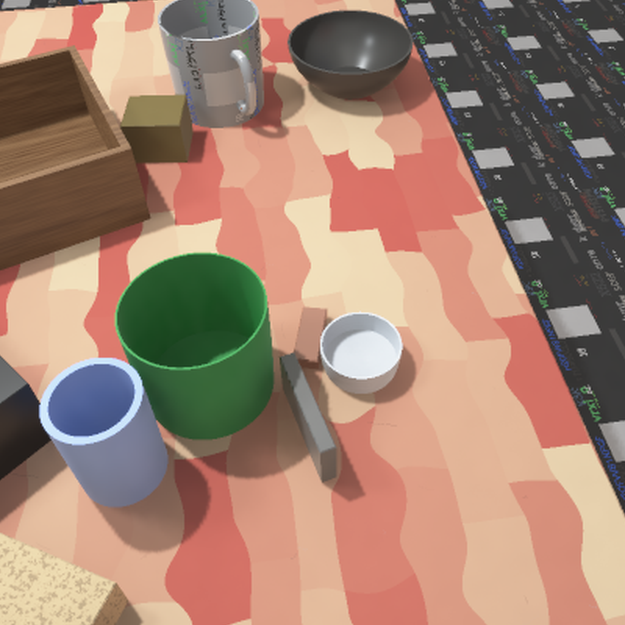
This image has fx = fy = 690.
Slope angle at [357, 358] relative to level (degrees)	0 deg
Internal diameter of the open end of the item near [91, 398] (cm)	5 cm
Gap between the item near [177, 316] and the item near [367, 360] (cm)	3 cm
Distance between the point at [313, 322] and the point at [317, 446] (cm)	12 cm
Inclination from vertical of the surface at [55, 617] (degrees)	90 deg
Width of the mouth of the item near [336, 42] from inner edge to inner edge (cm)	12 cm
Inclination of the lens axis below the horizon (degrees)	51 deg
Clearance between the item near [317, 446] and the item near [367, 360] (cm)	2 cm
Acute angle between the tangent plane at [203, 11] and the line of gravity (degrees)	1 deg
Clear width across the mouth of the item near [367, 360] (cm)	5 cm
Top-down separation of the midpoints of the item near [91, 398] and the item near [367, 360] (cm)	17 cm
